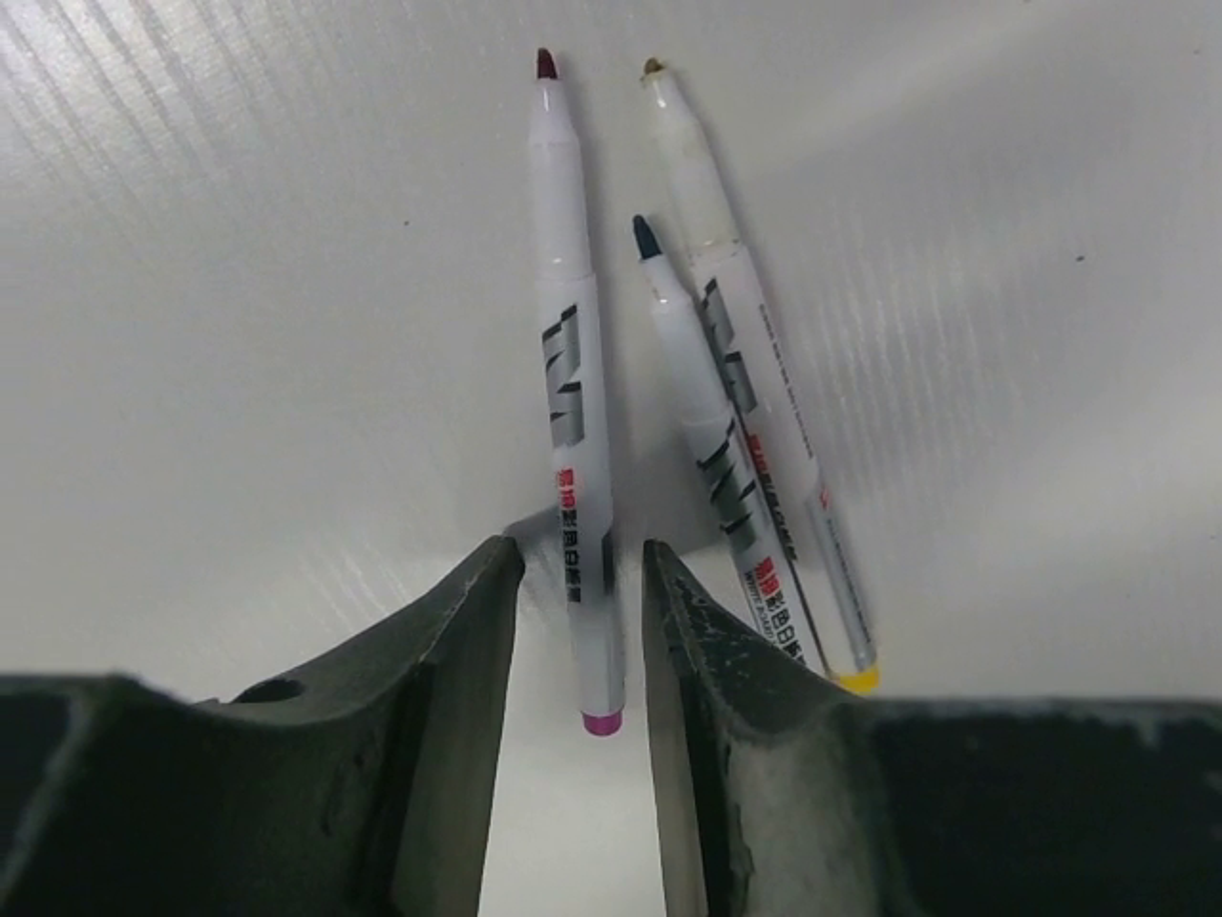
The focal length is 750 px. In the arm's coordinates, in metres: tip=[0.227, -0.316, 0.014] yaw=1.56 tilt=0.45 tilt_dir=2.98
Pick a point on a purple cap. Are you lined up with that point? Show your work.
Purple cap: pixel (608, 725)
Spot straight below the gripper: (615, 557)
Error right in the picture ≈ -0.002 m
Error up in the picture ≈ -0.043 m
Picture right, in the arm's axes = (cos(yaw), sin(yaw)) = (cos(1.56), sin(1.56)) = (0.011, 1.000)
Picture up, in the arm's axes = (-sin(yaw), cos(yaw)) = (-1.000, 0.011)
Move = error right × picture right + error up × picture up = -0.002 × (0.011, 1.000) + (-0.043) × (-1.000, 0.011) = (0.043, -0.002) m
Target = tip + move = (0.227, -0.316) + (0.043, -0.002) = (0.270, -0.318) m
Length of the move = √(0.043² + (-0.002)²) = 0.043 m
Lined up (within 0.02 m)? 0.043 ≥ 0.02, so no
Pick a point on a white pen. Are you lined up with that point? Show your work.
White pen: pixel (562, 239)
Spot straight below the gripper: (615, 557)
Error right in the picture ≈ -0.008 m
Error up in the picture ≈ 0.061 m
Picture right, in the arm's axes = (cos(yaw), sin(yaw)) = (cos(1.56), sin(1.56)) = (0.011, 1.000)
Picture up, in the arm's axes = (-sin(yaw), cos(yaw)) = (-1.000, 0.011)
Move = error right × picture right + error up × picture up = -0.008 × (0.011, 1.000) + 0.061 × (-1.000, 0.011) = (-0.061, -0.007) m
Target = tip + move = (0.227, -0.316) + (-0.061, -0.007) = (0.166, -0.323) m
Length of the move = √((-0.061)² + (-0.007)²) = 0.061 m
Lined up (within 0.02 m)? 0.061 ≥ 0.02, so no
